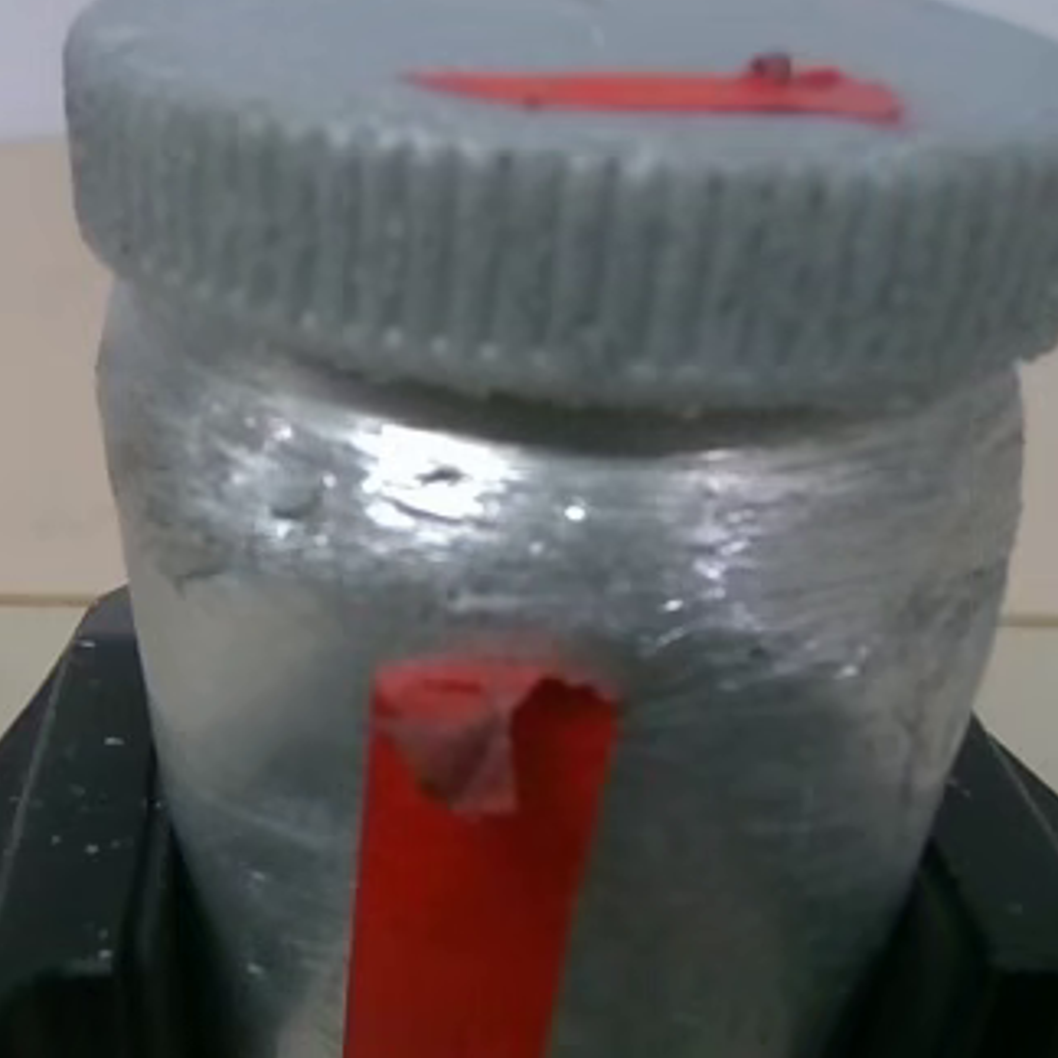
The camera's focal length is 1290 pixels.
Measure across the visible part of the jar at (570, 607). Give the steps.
Real size: about 4.0 cm
Edge pixels: (132, 592), (994, 623)
Apparent size = sqrt((994 - 132)^2 + (623 - 592)^2) = 863 px
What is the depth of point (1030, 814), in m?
0.068
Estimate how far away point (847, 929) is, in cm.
6.1
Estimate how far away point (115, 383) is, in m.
0.061
